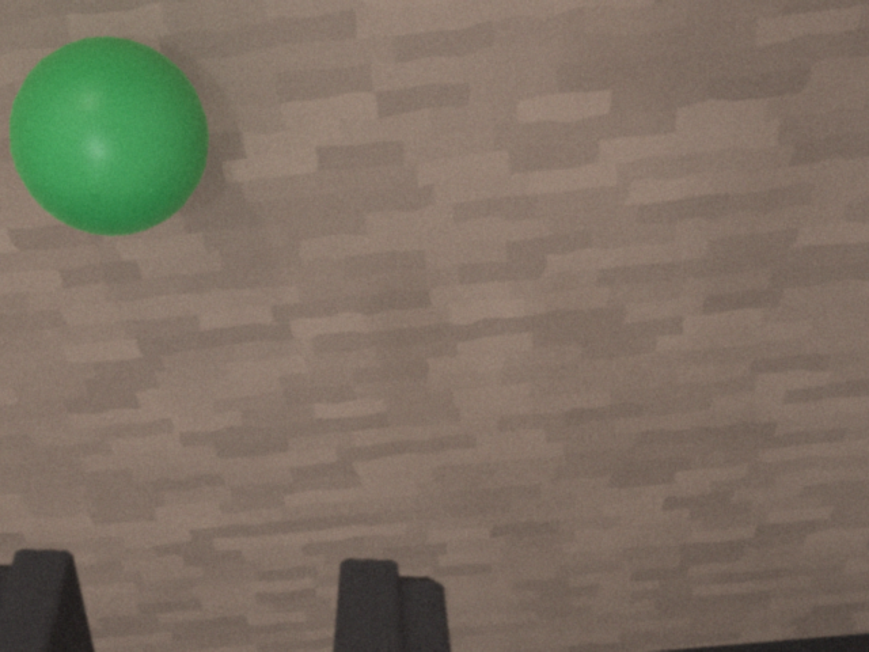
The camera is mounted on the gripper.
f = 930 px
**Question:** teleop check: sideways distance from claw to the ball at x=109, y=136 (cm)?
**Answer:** Left by 4.4 centimetres.

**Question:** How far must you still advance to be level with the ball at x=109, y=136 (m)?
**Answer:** Approximately 0.156 metres.

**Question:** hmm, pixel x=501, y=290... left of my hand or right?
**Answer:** Right.

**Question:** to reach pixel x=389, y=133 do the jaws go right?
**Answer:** Yes.

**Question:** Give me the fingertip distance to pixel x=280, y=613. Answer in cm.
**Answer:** Approximately 38.0 centimetres.

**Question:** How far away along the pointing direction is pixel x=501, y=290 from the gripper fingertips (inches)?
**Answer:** Approximately 8.3 inches.

